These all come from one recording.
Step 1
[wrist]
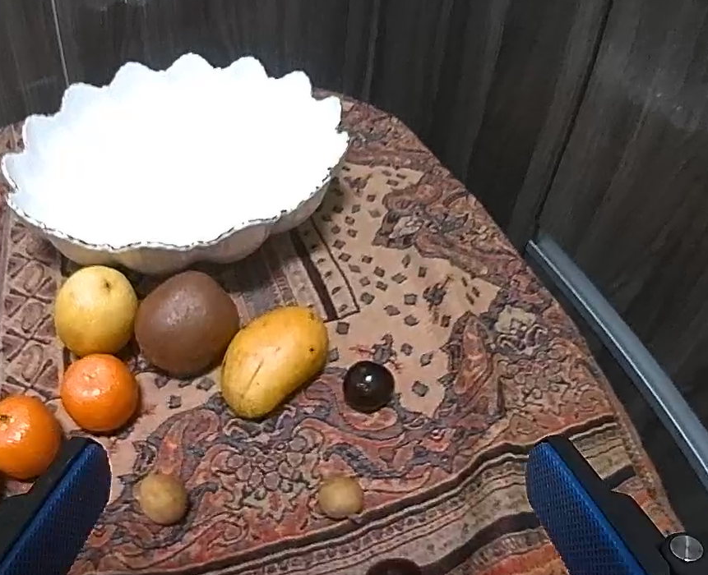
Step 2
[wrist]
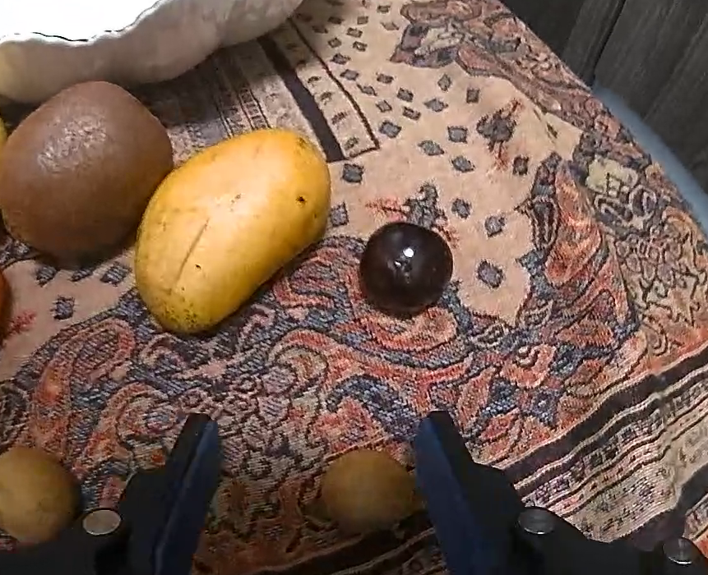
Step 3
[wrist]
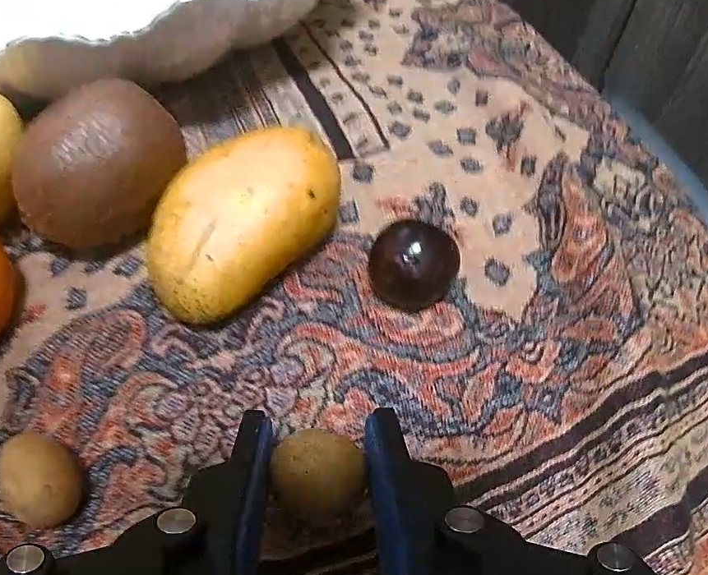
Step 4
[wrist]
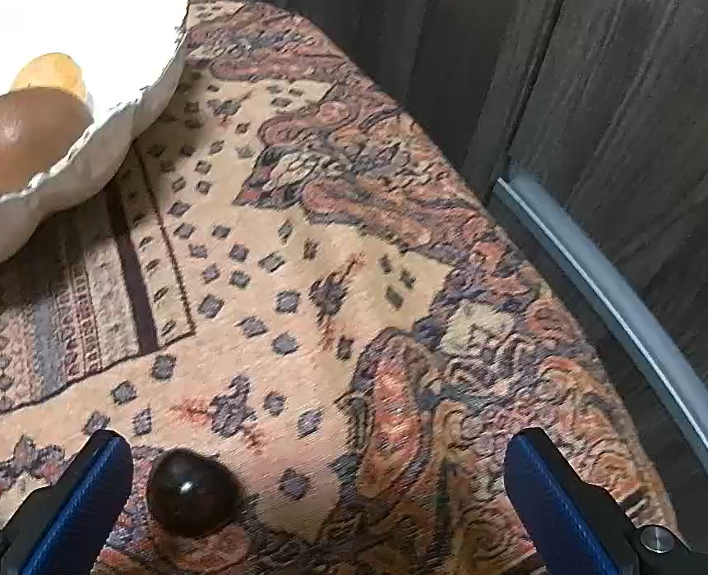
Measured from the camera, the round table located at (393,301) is 19.6 cm away.
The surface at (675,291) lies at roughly 26.0 cm from the camera.
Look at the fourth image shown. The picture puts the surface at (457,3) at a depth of 32.0 cm.
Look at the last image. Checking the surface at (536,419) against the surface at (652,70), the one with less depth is the surface at (536,419).
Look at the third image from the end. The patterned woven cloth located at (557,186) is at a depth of 18.1 cm.
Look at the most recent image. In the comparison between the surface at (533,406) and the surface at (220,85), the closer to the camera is the surface at (533,406).
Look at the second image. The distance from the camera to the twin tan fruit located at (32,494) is 10.1 cm.
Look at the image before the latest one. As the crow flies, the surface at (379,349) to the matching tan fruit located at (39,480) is 10.7 cm.
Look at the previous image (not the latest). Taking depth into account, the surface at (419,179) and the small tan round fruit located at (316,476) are 13.3 cm apart.
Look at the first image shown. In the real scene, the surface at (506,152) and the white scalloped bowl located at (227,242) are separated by 34.0 cm, point to point.
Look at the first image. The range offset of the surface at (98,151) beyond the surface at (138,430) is 15.2 cm.
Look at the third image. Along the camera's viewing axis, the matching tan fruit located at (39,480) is 10.4 cm out.
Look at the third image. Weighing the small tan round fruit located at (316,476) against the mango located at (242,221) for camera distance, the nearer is the small tan round fruit.
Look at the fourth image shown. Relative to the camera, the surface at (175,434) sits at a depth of 16.5 cm.
